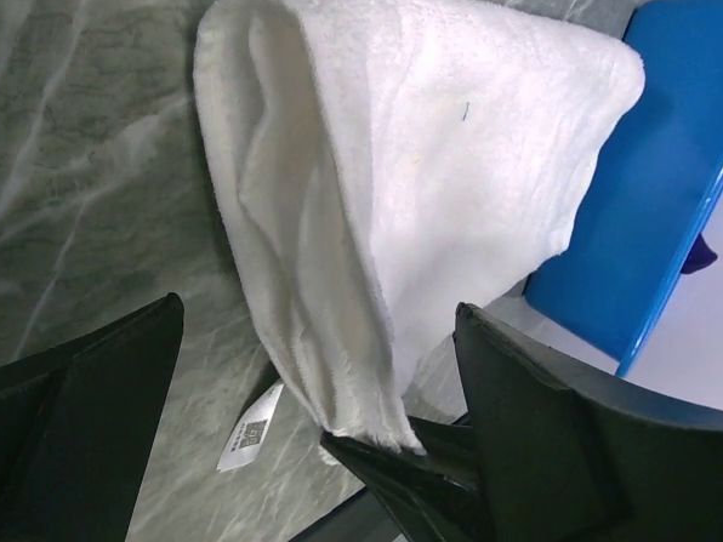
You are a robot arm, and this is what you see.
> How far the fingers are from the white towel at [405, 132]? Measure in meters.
0.091 m
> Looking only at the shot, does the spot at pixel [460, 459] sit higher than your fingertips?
no
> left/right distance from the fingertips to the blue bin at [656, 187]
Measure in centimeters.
30.3 cm to the right
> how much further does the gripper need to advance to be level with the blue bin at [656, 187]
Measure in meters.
0.250 m
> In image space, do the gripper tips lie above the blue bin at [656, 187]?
no
